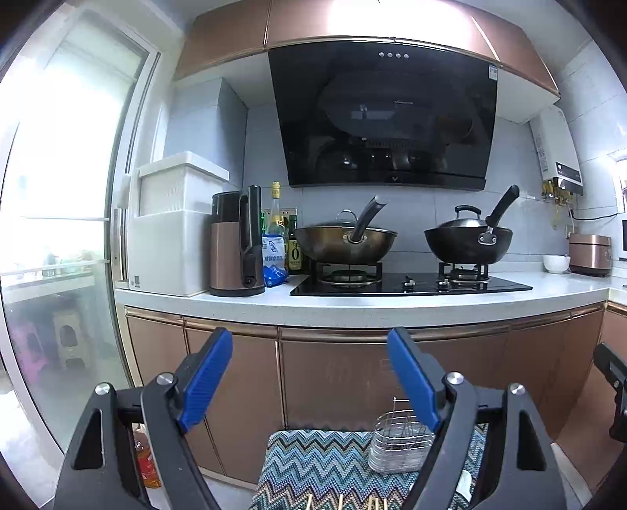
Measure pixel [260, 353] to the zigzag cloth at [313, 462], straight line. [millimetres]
285 millimetres

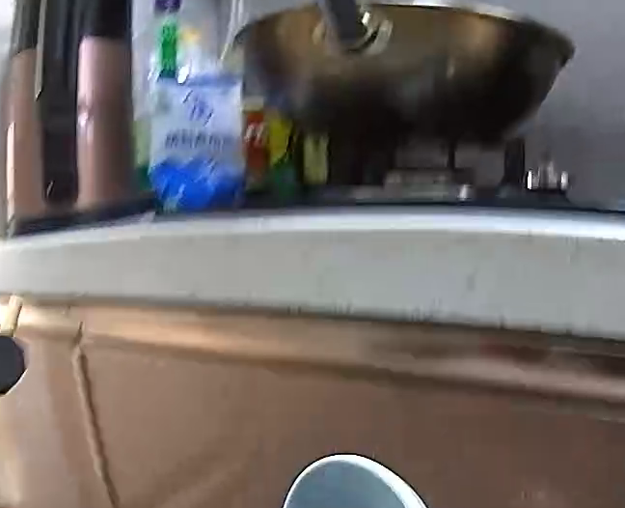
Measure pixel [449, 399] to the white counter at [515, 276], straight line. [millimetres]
70 millimetres

